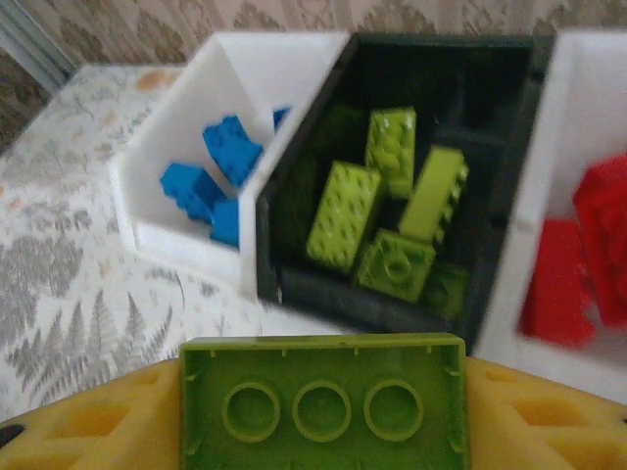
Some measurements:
Query: Am I right that point (3, 357) is closer to the camera than the black bin at (293, 196), or not?
Result: no
Query: What depth would a depth sensor at the camera report for the lime green brick at (320, 391), in mm? Tell me briefly.
Result: Close to 82 mm.
Query: Determine the distance from the lime green brick at (320, 391) to the black bin at (293, 196). [mm] Tell me briefly.
Result: Close to 146 mm.
Query: what's the real distance point (286, 370) to point (130, 196)
[mm] Tell me briefly.
Result: 224 mm
Query: Find the distance between point (160, 131) and point (569, 166). [mm] Tell me briefly.
Result: 277 mm or so.
Query: how far behind point (307, 376), depth-wise, is point (532, 163), in mm? Tell me briefly.
Result: 86 mm behind.
Query: Can you tell me whether point (160, 131) or point (286, 370) is closer to the camera? Tell me briefly.
Result: Should be point (286, 370).
Query: Give me the depth of point (130, 196). [mm] Tell me briefly.
Result: Maybe 262 mm.
